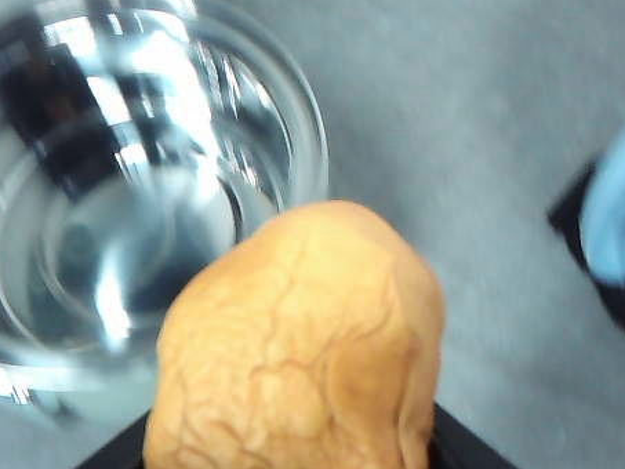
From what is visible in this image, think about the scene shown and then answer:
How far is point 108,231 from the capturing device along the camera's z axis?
1.382ft

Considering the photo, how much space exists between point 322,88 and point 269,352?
1.464 ft

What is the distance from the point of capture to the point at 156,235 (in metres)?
0.419

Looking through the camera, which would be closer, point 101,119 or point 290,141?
point 290,141

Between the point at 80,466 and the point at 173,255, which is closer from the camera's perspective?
the point at 80,466

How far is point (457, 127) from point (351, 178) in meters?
0.094

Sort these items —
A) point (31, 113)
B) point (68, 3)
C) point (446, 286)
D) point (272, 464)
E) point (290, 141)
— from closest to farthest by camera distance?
point (272, 464) < point (290, 141) < point (68, 3) < point (31, 113) < point (446, 286)

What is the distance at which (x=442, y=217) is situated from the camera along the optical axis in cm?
46.1

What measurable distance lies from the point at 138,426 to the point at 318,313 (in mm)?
45

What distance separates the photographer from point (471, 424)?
0.400 m

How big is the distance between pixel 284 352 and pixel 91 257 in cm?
35.8

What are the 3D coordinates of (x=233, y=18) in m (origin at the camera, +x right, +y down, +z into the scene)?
(-0.044, -0.120, 0.355)

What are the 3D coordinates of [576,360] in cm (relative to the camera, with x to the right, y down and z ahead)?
(17.4, 8.4, 41.8)

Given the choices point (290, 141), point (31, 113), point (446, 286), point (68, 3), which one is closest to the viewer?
point (290, 141)

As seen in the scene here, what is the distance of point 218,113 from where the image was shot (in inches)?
16.19

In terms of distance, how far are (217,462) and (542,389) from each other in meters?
0.375

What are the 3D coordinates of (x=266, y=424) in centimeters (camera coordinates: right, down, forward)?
(-0.6, 2.5, 7.9)

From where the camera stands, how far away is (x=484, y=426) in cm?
39.9

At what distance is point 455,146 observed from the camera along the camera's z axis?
487 millimetres

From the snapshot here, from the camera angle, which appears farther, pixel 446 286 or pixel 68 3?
pixel 446 286

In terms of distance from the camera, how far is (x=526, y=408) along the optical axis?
1.327 feet

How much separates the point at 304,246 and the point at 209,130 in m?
0.347

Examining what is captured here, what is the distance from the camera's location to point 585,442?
1.299 ft
